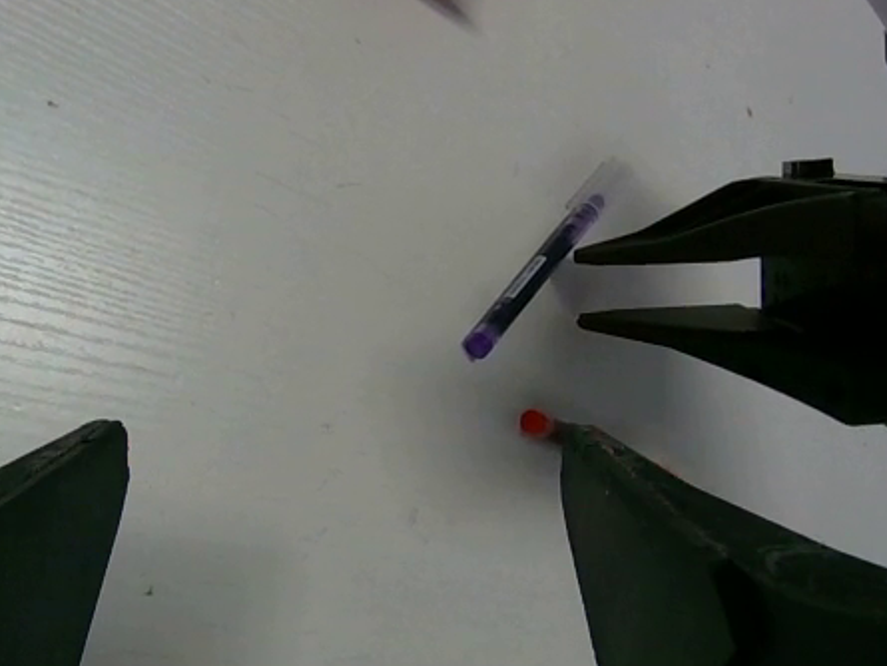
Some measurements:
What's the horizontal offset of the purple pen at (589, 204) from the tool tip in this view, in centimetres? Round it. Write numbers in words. Right by eleven centimetres
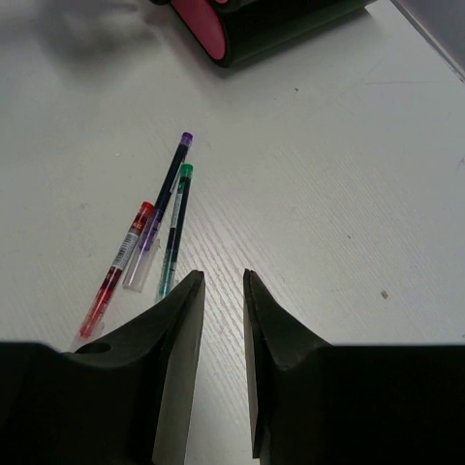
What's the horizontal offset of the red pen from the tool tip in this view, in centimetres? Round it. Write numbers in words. Left by ten centimetres
